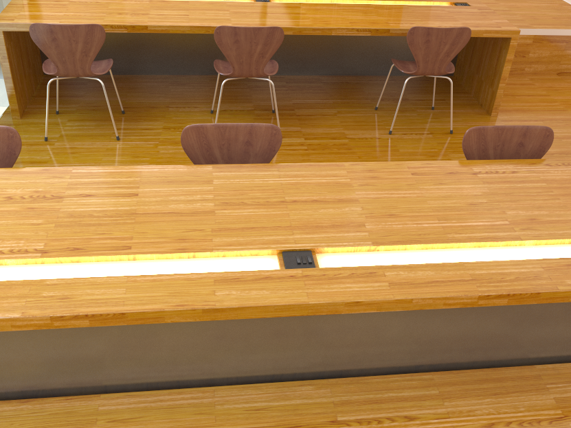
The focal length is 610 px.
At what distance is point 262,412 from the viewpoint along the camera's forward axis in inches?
68.6

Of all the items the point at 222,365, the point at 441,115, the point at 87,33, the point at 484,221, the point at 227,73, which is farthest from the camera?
the point at 441,115

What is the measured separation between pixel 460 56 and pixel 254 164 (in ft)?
9.73

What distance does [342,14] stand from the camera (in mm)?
3919

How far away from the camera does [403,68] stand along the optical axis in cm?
379

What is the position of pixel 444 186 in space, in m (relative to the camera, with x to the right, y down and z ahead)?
(0.58, -0.10, 2.21)

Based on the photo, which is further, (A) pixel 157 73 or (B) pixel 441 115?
(A) pixel 157 73

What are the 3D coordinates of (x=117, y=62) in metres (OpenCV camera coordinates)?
(-1.21, -1.09, 4.36)

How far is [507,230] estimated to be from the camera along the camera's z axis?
2.01 meters

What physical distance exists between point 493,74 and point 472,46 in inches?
16.2

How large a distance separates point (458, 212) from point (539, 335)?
0.46 metres

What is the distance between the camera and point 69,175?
2.13 metres

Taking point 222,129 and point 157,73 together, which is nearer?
point 222,129

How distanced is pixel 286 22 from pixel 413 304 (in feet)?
8.12

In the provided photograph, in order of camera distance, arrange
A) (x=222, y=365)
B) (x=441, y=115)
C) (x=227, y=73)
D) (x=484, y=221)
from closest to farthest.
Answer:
(x=222, y=365) → (x=484, y=221) → (x=227, y=73) → (x=441, y=115)

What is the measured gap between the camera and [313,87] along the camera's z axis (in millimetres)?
4423

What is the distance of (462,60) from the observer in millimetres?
4601

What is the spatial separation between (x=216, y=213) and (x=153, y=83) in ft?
8.57

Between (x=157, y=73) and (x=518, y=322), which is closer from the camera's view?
(x=518, y=322)

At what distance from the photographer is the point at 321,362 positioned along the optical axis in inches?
72.1

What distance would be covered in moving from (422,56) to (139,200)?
2.24 metres

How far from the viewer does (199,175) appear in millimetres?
2177

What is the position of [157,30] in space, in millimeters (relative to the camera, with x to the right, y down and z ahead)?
(-751, -1080, 3549)
